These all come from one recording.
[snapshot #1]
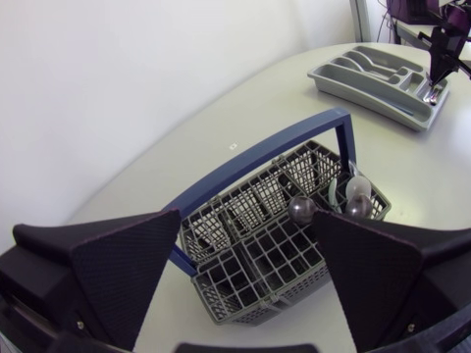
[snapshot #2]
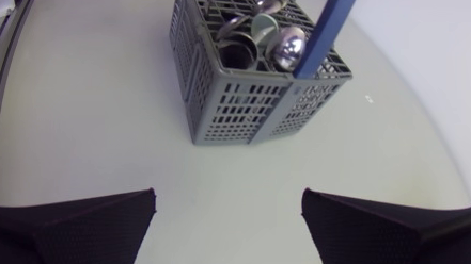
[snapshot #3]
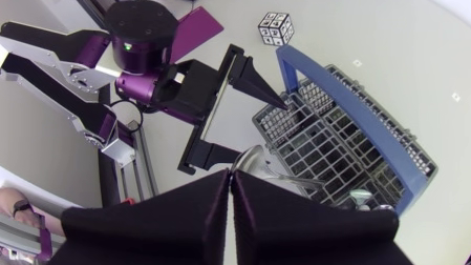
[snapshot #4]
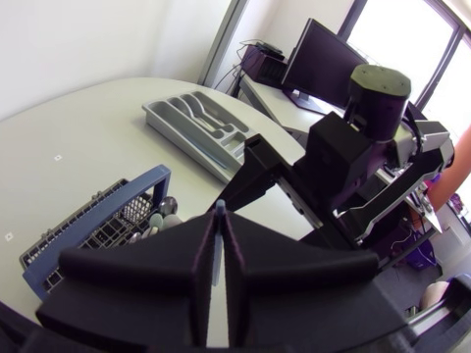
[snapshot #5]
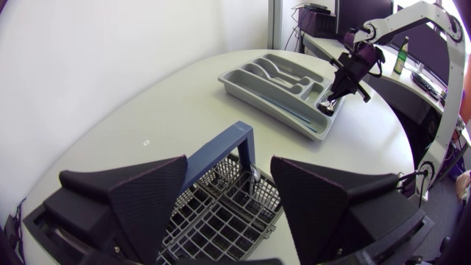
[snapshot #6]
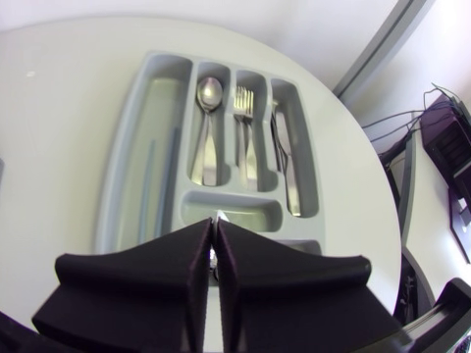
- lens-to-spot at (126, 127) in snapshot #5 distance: 18.5 in
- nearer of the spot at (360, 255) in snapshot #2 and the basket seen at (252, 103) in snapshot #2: The spot at (360, 255) in snapshot #2
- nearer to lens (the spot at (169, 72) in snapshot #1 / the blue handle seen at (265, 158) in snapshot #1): The blue handle seen at (265, 158) in snapshot #1
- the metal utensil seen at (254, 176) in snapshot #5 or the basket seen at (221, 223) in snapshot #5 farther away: The metal utensil
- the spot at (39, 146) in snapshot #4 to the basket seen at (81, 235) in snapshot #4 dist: 17.5 in
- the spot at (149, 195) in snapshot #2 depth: 4.0 in
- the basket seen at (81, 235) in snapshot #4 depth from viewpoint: 6.0 in
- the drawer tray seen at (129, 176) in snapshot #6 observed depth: 10.8 in
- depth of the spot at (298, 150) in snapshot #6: 14.1 in
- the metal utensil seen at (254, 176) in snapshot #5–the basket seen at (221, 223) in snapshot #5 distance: 2.8 in
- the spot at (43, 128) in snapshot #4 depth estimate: 16.8 in
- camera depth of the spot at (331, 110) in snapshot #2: 14.8 in
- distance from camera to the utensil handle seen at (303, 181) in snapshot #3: 9.9 in
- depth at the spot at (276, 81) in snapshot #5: 21.2 in
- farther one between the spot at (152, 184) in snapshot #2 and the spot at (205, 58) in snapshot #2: The spot at (152, 184) in snapshot #2
